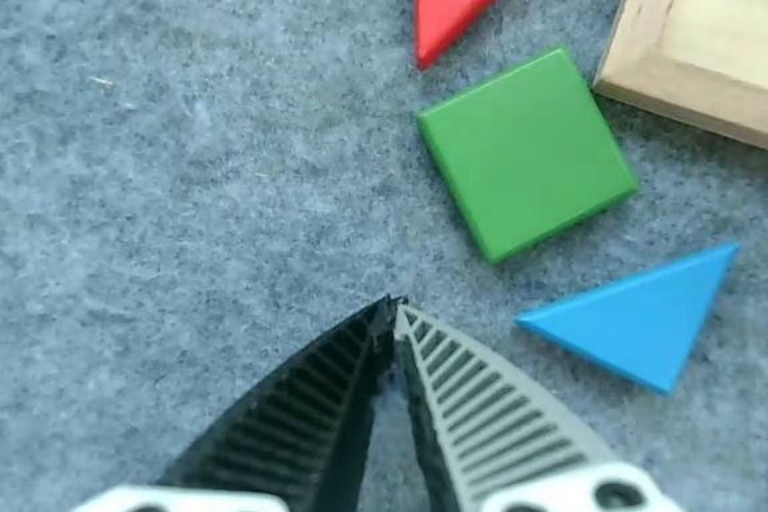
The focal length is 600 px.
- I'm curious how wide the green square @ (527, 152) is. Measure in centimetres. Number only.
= 3.5
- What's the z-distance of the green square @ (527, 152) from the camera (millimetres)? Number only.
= 125
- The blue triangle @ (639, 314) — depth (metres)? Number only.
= 0.123
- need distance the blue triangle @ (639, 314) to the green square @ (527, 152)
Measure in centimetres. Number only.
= 4.0
